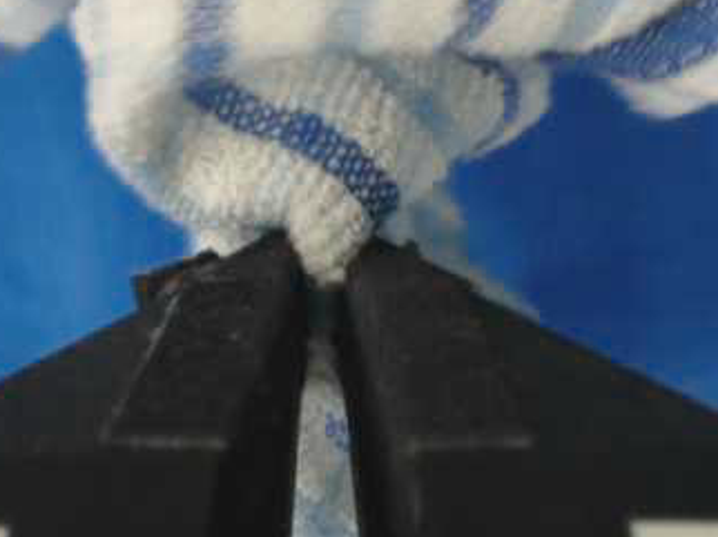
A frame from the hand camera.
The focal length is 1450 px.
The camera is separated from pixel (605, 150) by twenty-four centimetres.
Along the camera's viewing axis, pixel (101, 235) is twenty-four centimetres out.
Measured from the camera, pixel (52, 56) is twenty-three centimetres away.
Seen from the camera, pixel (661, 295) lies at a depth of twenty-four centimetres.
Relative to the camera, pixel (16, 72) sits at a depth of twenty-four centimetres.
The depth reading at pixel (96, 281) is twenty-four centimetres.
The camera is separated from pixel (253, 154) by sixteen centimetres.
